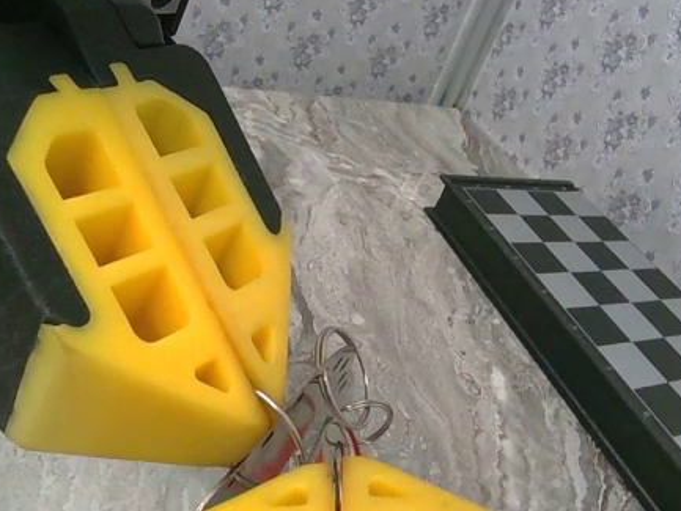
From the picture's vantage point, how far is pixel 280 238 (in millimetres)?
116

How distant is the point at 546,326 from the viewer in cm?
48.1

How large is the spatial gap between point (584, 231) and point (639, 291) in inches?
3.23

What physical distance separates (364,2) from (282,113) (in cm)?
19.6

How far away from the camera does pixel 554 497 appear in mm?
389

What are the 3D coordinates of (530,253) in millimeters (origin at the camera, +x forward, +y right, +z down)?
(532, 164, -1)

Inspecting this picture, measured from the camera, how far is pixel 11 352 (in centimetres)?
8.7

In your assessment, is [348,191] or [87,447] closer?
[87,447]

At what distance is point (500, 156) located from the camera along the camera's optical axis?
2.550 ft

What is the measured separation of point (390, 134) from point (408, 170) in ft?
0.252

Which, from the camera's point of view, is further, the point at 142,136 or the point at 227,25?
the point at 227,25

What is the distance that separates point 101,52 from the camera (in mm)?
101

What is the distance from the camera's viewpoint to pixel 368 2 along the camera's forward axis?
758 mm

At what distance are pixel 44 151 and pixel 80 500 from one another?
262 millimetres

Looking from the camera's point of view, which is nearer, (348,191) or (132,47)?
(132,47)

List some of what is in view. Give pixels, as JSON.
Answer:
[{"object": "keyring", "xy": [335, 356]}]

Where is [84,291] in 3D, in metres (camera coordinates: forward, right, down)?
(0.083, -0.035, 0.005)

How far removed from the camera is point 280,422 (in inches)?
4.08
